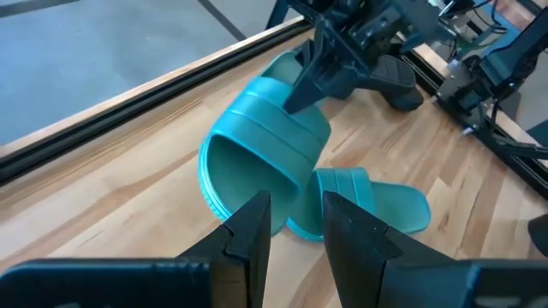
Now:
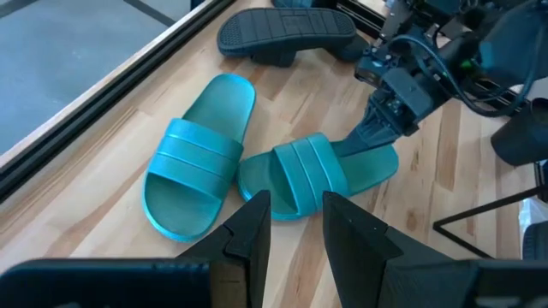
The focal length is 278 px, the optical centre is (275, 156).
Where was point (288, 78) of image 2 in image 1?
[341, 109]
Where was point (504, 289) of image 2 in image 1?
on the gripper
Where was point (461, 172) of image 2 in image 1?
[489, 247]
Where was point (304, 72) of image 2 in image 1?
[355, 108]
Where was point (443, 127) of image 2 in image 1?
[480, 195]
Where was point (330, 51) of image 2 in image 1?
[384, 96]
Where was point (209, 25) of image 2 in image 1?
[280, 45]
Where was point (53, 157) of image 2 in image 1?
[122, 124]
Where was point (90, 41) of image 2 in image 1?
[163, 33]
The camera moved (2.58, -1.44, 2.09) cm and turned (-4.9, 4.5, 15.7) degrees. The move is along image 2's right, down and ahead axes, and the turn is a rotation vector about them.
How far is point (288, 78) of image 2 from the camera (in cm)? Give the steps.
In image 1: (341, 109)
Lens distortion: small
Corrected for the turn = (341, 109) rotated by (4.9, -4.5, -15.7) degrees = (301, 72)
Parallax in x = 301 - 288 = 13 px
Pixels from centre = 301 - 275 = 26 px
Depth = (focal length * move right - pixels from centre * move ahead) / parallax = (278 * 2.58 - 26 * 2.09) / 13 = (717.24 - 54.34) / 13 = 662.9 / 13 = 51.0 cm
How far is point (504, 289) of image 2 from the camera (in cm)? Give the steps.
In image 1: it moves with the camera, so can't triangulate
Depth: about 3.7 cm
